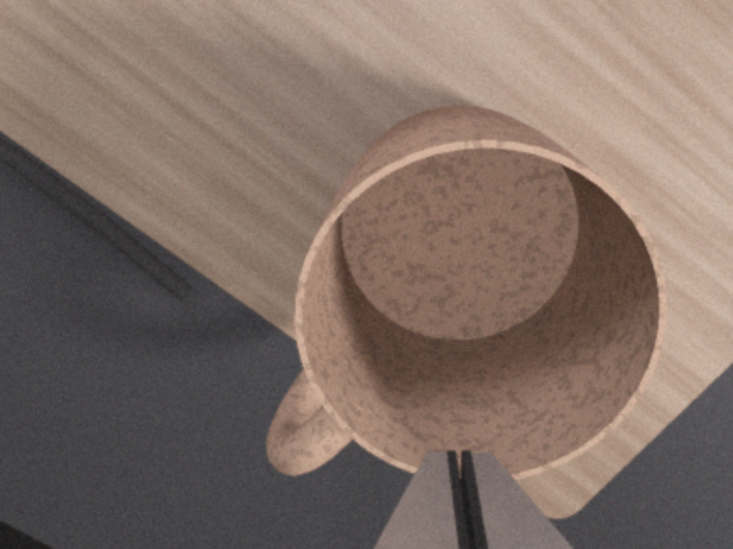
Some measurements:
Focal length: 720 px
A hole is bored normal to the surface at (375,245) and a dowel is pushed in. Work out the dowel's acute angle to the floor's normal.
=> 0°
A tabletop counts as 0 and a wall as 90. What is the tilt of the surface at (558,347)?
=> 88°
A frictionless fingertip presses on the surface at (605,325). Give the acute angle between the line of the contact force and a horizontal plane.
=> 1°
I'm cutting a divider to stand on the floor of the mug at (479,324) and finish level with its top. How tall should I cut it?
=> 64 mm
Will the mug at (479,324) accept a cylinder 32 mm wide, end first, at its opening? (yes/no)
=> yes
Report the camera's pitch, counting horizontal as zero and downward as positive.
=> 70°
